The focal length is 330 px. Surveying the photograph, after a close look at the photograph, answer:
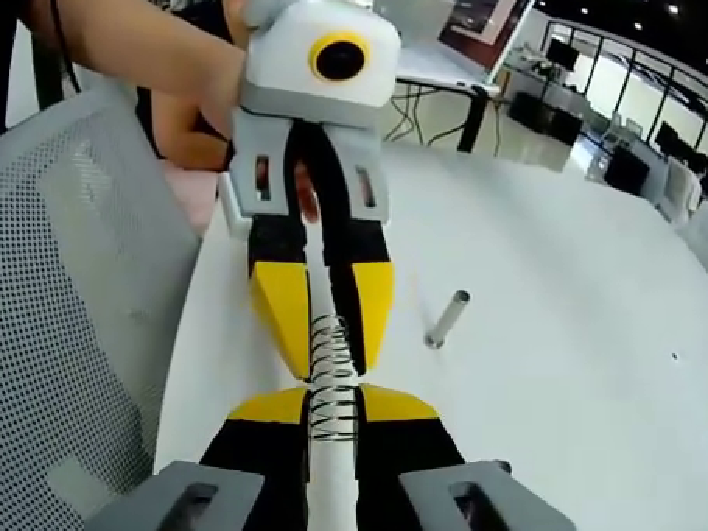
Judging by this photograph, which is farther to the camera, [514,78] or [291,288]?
[514,78]

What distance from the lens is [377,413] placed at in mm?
90

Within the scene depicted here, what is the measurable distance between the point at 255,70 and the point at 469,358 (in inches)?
9.90

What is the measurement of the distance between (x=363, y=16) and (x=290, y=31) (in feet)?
0.110

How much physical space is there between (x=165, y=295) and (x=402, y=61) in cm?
47.0

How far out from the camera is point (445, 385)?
9.16 inches

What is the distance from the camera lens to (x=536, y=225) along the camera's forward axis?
444mm

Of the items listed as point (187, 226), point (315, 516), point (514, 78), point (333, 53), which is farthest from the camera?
point (514, 78)

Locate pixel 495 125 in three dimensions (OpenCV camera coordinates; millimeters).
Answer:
(1839, -1732, 3656)

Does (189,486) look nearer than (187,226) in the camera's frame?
Yes

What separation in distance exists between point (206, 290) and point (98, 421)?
14.1 cm

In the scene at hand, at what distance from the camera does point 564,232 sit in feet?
1.476

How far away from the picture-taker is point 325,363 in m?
0.128

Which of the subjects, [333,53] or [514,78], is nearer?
[333,53]

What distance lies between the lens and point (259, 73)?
0.421 feet

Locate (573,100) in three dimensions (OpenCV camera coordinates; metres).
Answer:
(3.424, -2.398, 3.738)

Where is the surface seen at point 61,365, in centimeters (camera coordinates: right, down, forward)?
(-16.4, 6.1, 12.6)

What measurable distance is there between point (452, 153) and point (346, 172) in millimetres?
486

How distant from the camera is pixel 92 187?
6.63 inches

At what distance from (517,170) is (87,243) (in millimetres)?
692

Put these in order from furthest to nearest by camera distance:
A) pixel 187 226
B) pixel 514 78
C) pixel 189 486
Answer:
1. pixel 514 78
2. pixel 187 226
3. pixel 189 486

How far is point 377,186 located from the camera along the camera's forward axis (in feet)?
0.543

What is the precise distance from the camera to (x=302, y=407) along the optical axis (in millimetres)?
94
